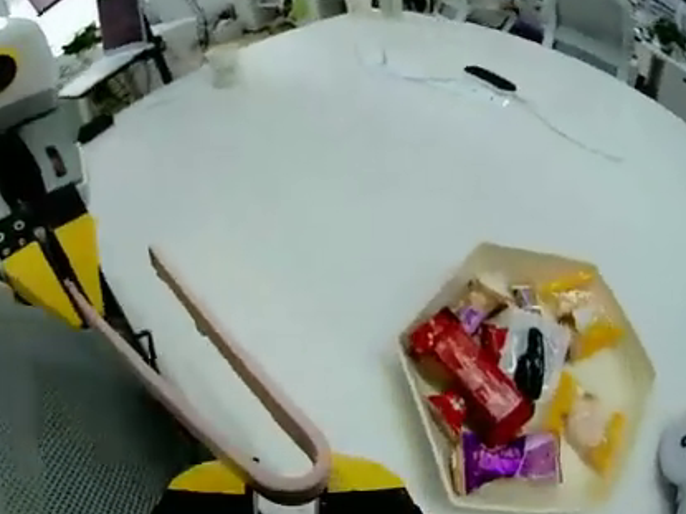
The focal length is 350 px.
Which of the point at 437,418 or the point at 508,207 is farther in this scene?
the point at 508,207

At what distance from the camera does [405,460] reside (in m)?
0.198

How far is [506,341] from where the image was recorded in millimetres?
224

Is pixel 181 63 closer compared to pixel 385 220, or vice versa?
pixel 385 220

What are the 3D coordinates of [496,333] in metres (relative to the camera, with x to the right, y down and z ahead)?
(0.111, 0.051, 0.229)

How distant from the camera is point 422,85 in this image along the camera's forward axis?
547 millimetres

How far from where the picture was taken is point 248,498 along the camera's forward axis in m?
0.068

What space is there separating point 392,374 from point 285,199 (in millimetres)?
220

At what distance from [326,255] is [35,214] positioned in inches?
9.30

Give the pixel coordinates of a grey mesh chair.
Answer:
[50, 461]

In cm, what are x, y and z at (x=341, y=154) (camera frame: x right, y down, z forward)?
(0.1, -12.6, 41.9)

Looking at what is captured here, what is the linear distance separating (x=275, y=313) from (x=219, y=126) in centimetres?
38.0

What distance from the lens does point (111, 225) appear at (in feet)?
1.263

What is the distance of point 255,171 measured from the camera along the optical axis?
1.364 feet

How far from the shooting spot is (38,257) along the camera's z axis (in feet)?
0.358

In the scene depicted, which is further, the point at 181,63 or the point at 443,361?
the point at 181,63

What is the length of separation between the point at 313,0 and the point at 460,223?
396.1cm

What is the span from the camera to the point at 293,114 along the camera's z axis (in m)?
0.505

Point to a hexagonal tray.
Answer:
(645, 380)
